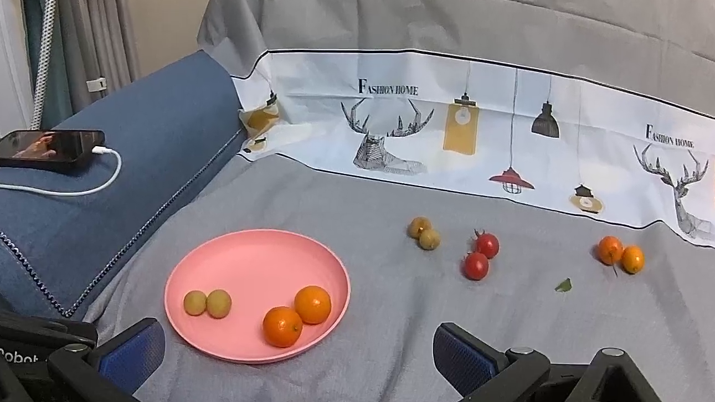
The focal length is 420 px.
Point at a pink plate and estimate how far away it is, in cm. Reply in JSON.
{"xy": [247, 259], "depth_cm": 50.2}
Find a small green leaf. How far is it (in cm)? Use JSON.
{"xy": [564, 284], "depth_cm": 44.3}
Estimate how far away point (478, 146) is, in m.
0.706
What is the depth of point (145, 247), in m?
0.495
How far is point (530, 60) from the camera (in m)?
0.642
